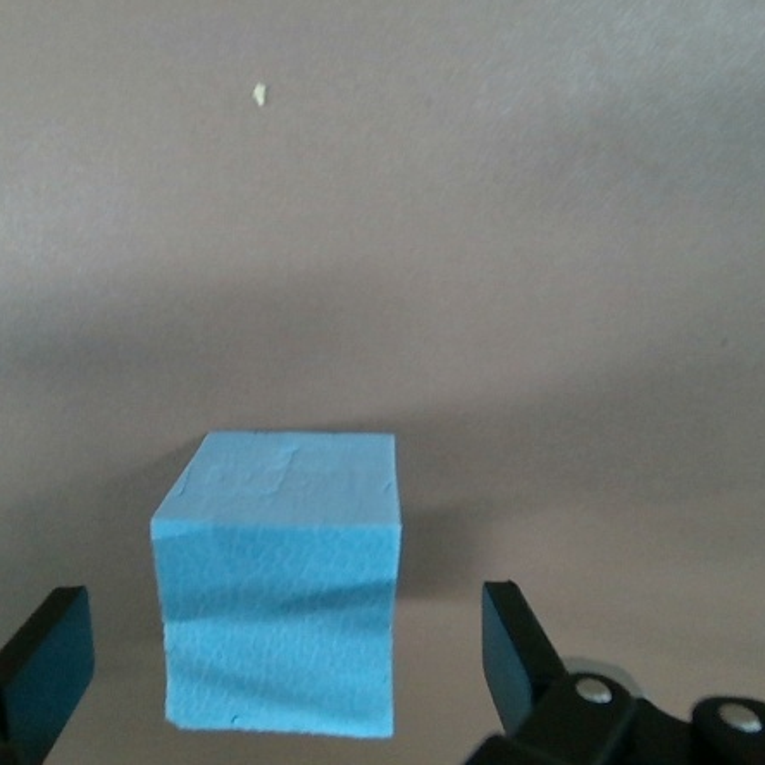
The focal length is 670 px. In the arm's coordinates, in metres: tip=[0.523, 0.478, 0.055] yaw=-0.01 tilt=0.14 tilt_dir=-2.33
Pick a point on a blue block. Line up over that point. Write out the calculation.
Blue block: pixel (276, 533)
Going straight down, the gripper lands at: (287, 596)
Error right in the image ≈ 0.000 m
Error up in the image ≈ 0.023 m
Image right, in the arm's axes = (cos(yaw), sin(yaw)) = (cos(-0.01), sin(-0.01)) = (1.000, -0.010)
Image up, in the arm's axes = (-sin(yaw), cos(yaw)) = (0.010, 1.000)
Move = error right × image right + error up × image up = 0.000 × (1.000, -0.010) + 0.023 × (0.010, 1.000) = (0.000, 0.023) m
Target = tip + move = (0.523, 0.478) + (0.000, 0.023) = (0.523, 0.501) m
Distance to move = √(0.000² + 0.023²) = 0.023 m
Already lined up (within 0.02 m)? 0.023 ≥ 0.02, so no
